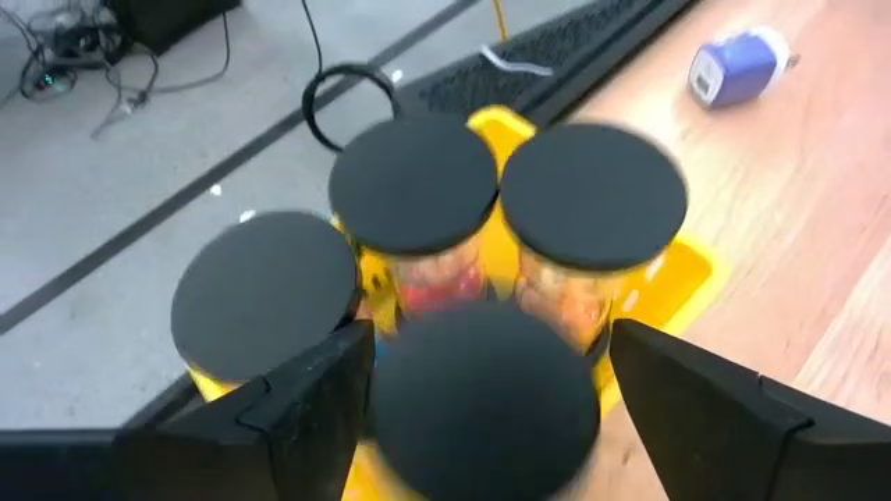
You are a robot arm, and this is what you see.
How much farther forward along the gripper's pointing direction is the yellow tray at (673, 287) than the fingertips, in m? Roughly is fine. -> 0.05 m
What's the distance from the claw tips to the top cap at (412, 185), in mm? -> 43 mm
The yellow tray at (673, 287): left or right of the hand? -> Right
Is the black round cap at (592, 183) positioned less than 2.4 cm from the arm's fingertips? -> Nope
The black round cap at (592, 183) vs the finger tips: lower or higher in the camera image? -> Higher
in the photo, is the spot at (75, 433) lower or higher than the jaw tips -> Lower
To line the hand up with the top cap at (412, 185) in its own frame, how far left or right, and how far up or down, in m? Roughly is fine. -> Left: 0.02 m, up: 0.03 m
